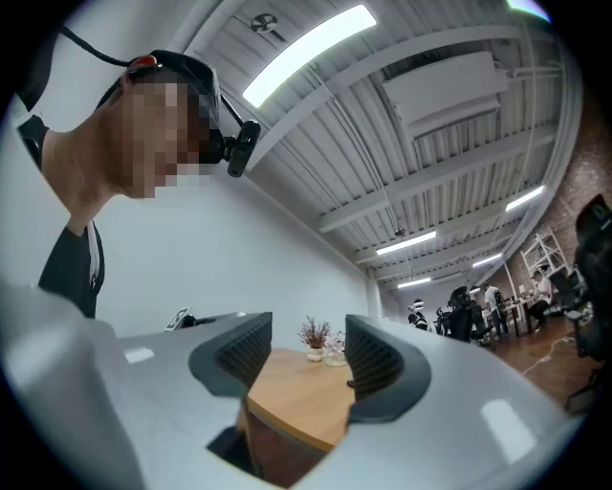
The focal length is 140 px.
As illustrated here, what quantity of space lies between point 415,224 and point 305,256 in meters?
2.577

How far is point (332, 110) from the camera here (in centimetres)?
130.2

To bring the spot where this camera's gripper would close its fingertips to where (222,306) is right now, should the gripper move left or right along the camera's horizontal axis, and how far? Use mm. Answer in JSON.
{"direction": "left", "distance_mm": 788}

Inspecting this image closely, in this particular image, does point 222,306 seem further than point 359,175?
No

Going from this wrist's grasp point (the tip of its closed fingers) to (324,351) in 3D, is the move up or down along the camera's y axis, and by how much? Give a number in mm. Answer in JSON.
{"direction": "down", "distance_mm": 577}

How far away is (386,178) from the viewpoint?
1.999m

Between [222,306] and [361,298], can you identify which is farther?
[361,298]

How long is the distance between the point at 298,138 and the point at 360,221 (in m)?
1.987

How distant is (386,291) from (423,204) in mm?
3742

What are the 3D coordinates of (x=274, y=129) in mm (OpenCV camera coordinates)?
(-351, -1220, 1282)

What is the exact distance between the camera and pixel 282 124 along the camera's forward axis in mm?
1240

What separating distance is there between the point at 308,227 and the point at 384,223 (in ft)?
5.557

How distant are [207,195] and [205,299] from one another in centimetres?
106.5

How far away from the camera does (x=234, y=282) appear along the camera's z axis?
133.8cm

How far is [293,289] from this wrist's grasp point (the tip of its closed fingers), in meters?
1.926

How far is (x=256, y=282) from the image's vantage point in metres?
1.537

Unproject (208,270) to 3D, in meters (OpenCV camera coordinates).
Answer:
(-0.919, 0.247, 1.176)

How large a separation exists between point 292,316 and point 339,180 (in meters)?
2.110

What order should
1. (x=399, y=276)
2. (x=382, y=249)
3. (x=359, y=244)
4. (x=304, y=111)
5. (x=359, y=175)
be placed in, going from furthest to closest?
(x=399, y=276)
(x=359, y=244)
(x=382, y=249)
(x=359, y=175)
(x=304, y=111)

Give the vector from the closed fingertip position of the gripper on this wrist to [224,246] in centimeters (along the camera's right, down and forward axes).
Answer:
(-85.4, -2.7, 125.7)

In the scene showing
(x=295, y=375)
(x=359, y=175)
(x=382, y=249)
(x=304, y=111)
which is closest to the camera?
(x=295, y=375)

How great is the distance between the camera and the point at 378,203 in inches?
81.38

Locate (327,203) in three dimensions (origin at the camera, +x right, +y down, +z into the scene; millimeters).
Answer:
(362, -745, 2577)

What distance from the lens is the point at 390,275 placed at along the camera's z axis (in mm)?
4287

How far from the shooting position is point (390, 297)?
481.9 centimetres

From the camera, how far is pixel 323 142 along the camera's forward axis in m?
1.652

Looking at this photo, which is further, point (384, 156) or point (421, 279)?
point (421, 279)
